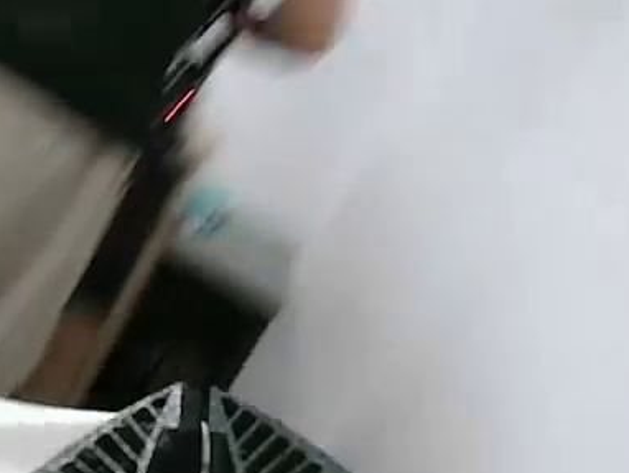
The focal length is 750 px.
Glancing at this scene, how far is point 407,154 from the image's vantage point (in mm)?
1524

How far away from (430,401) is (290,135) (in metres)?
0.780

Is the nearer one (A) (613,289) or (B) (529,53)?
(A) (613,289)

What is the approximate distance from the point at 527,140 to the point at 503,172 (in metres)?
0.060

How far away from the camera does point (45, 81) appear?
78.4 centimetres

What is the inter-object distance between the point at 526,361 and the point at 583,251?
0.159m

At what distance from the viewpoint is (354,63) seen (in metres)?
1.665

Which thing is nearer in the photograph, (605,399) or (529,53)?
(605,399)

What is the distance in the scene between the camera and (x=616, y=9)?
116.5 cm

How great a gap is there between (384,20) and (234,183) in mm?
489

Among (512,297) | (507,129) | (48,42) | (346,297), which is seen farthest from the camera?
(346,297)

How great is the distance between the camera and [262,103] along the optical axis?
1.747m

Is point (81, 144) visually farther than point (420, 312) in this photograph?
No

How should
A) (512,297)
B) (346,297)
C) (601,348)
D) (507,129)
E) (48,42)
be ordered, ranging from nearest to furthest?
(48,42), (601,348), (512,297), (507,129), (346,297)

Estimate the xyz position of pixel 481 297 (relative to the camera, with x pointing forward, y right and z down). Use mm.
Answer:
(1146, 249, 92)

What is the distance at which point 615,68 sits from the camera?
1.108 metres

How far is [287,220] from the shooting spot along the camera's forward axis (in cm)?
171.1

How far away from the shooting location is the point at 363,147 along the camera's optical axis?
5.349 ft

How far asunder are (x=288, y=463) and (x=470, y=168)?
4.106 ft

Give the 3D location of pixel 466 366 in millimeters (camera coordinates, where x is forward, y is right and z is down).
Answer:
(1101, 220, 189)

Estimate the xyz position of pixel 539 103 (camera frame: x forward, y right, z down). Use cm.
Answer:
(123.2, 35.1, -20.8)

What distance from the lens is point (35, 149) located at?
0.789m

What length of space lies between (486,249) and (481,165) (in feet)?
0.566
